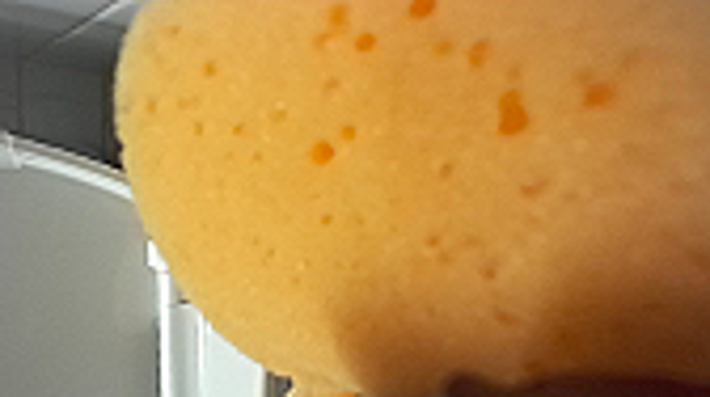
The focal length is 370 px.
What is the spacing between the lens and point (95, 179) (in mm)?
245

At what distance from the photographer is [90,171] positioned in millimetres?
241
